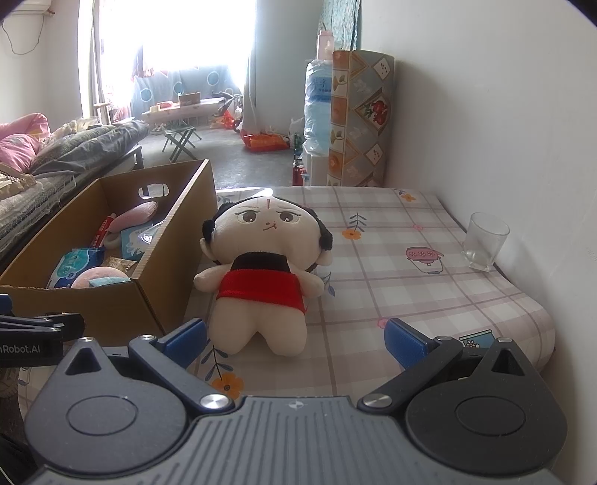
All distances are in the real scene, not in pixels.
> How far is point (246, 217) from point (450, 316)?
11.3 inches.
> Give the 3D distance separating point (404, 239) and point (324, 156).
27.4 inches.
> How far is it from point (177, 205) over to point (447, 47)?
26.5 inches.
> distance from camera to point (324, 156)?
41.8 inches.
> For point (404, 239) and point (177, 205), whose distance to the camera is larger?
Point (404, 239).
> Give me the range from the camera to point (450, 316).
12.4 inches.
